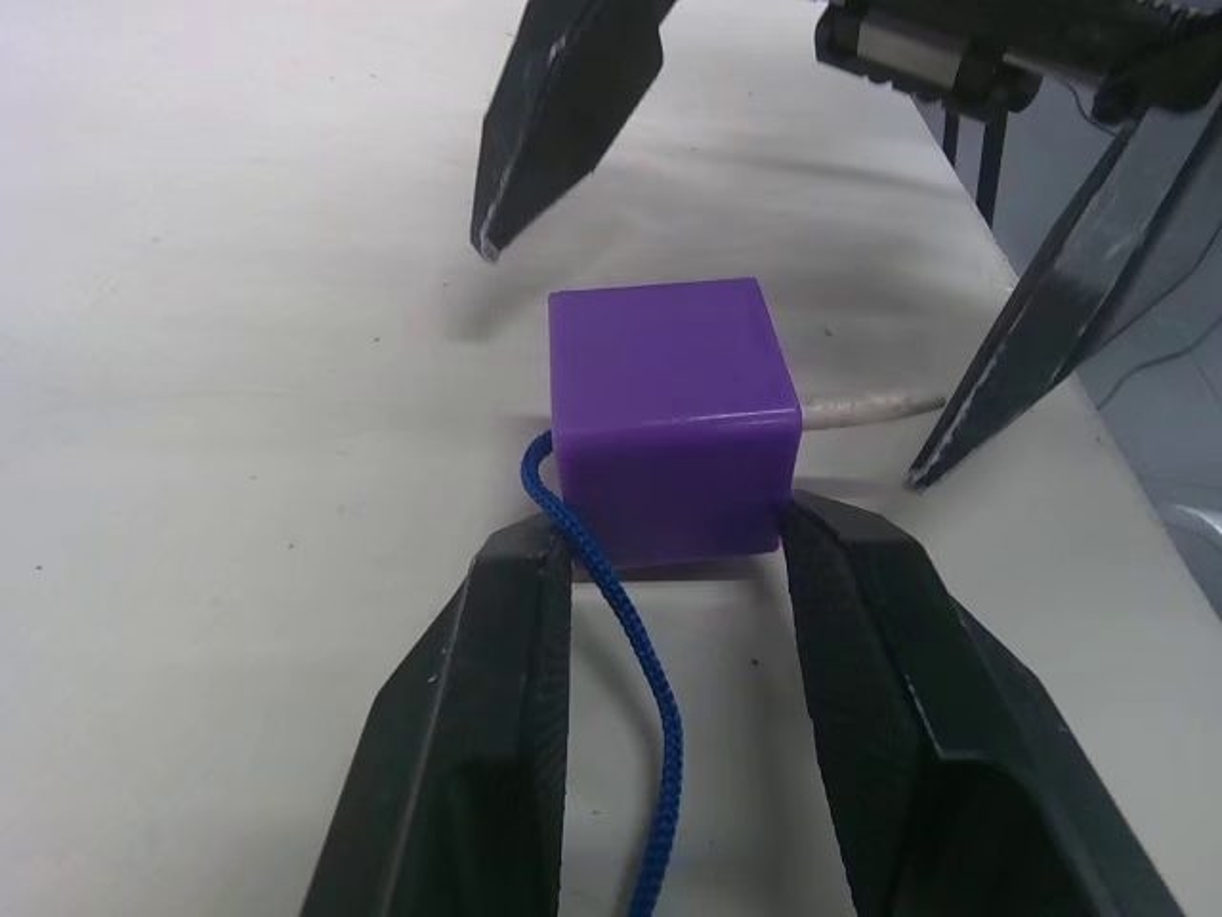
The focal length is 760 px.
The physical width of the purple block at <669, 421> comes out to 1.1 in.
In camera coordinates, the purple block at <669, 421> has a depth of 3.5 in.
